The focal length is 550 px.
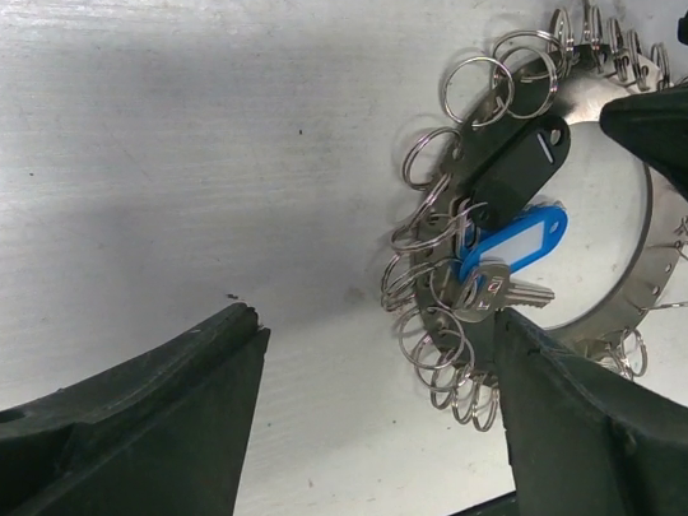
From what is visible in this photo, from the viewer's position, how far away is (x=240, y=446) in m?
0.131

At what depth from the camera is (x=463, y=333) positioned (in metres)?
0.208

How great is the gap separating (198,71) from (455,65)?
3.08 inches

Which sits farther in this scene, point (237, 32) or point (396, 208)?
point (396, 208)

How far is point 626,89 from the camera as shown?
198mm

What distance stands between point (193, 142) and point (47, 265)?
0.049 meters

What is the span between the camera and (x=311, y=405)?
0.195 m

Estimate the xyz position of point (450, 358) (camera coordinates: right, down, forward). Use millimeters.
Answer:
(42, 39, 211)

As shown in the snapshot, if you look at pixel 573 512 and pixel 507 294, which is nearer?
pixel 573 512

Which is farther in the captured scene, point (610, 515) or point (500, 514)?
point (500, 514)

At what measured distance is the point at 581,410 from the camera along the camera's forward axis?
7.6 cm

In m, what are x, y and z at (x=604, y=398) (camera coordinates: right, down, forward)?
(0.039, 0.021, 0.080)

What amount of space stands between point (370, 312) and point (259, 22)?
0.098m

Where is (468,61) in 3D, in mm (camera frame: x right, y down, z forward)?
(40, -63, 172)

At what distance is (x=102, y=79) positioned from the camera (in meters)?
0.140

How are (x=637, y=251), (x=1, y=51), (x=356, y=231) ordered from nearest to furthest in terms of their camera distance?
1. (x=1, y=51)
2. (x=356, y=231)
3. (x=637, y=251)

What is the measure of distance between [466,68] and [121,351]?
0.446 ft

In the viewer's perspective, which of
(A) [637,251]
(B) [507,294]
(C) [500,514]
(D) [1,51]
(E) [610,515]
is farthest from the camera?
(C) [500,514]

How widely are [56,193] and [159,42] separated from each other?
0.046 meters

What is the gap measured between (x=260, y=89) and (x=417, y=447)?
150 millimetres

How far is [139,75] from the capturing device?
14.3cm

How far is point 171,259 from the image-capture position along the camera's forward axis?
0.161 m

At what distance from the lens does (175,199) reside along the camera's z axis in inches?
6.14
